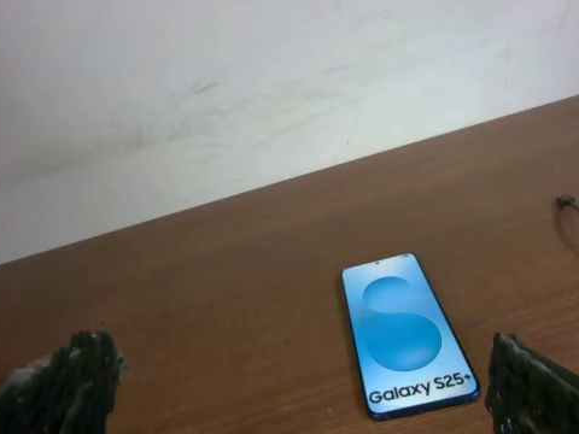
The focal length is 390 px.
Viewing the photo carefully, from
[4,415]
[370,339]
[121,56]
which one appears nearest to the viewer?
[4,415]

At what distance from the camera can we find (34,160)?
591mm

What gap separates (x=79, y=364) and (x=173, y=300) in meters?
0.367

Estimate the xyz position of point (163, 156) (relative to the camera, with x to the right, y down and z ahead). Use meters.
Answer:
(-0.190, -0.092, 0.604)

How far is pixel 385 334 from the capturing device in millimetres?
304

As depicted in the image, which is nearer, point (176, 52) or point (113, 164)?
point (176, 52)

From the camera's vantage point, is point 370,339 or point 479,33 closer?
point 370,339

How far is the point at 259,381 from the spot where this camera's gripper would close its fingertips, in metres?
0.233

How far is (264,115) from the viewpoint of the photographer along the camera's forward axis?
23.15 inches

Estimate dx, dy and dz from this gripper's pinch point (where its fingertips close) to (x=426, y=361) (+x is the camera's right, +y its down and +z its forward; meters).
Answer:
(0.093, 0.069, 0.178)

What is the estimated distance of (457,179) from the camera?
0.485m

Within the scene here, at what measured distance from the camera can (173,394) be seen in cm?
32.1

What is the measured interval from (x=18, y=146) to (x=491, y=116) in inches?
28.39

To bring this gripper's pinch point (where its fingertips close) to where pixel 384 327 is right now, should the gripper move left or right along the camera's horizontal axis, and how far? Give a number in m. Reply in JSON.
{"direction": "right", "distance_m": 0.072}

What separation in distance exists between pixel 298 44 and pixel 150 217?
355 millimetres

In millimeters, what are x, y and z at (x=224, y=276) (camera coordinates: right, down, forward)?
(-72, 67, 447)

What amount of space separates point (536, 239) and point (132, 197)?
555mm

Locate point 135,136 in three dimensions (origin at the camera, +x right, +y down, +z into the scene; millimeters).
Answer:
(-225, -118, 587)

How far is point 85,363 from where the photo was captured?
8.4 centimetres

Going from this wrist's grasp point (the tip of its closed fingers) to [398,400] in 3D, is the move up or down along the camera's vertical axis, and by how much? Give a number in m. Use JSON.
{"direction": "down", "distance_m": 0.087}

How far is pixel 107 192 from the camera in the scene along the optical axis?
0.623m

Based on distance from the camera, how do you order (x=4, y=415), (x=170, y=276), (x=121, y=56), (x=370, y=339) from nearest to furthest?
(x=4, y=415) → (x=370, y=339) → (x=170, y=276) → (x=121, y=56)

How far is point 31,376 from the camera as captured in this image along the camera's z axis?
7.4 centimetres

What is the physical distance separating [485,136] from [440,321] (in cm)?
38.1

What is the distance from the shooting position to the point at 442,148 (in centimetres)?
57.5

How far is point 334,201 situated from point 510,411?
447 millimetres

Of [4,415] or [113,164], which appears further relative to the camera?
[113,164]
